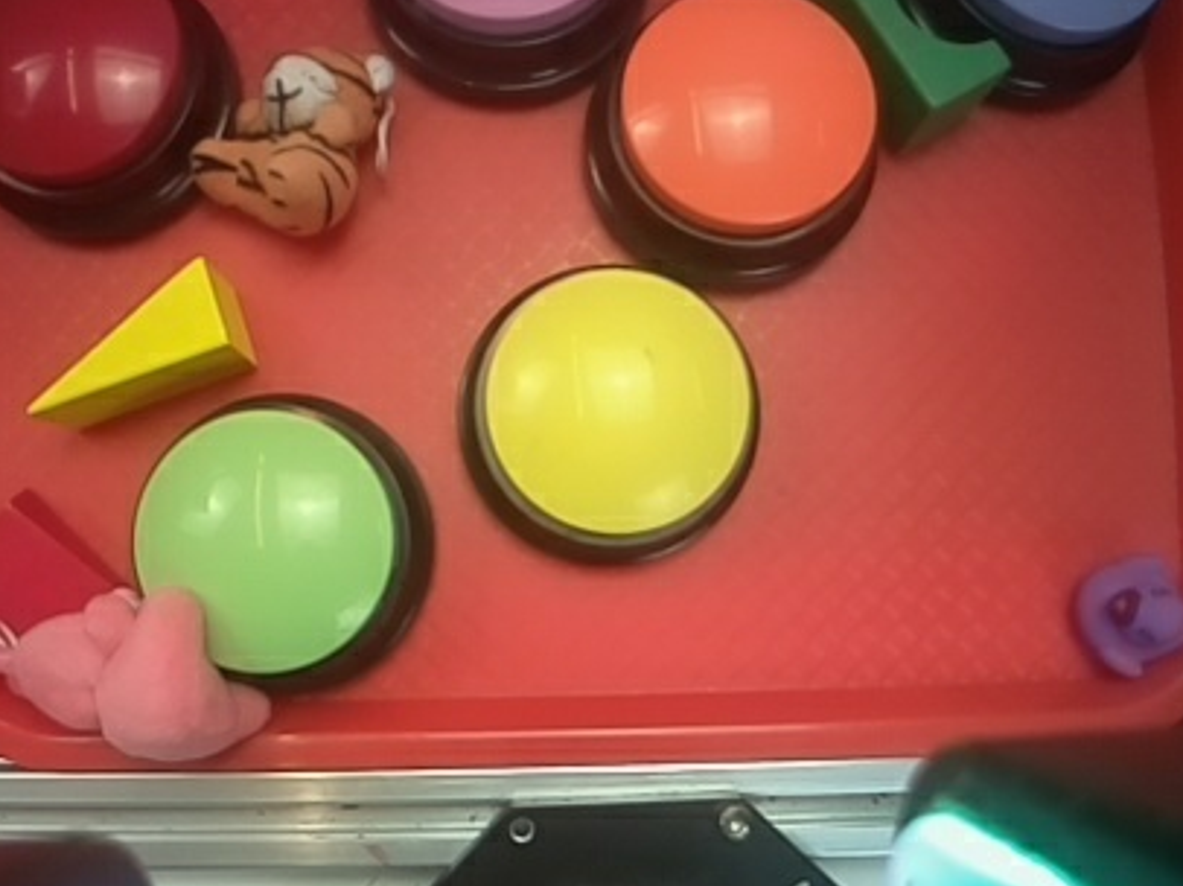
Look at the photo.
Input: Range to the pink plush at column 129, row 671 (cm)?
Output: 23.6 cm
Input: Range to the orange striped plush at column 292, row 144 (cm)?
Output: 26.0 cm
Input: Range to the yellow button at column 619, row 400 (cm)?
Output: 25.4 cm
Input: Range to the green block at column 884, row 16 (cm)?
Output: 26.5 cm
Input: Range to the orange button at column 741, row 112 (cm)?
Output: 25.7 cm
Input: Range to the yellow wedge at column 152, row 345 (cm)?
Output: 25.7 cm
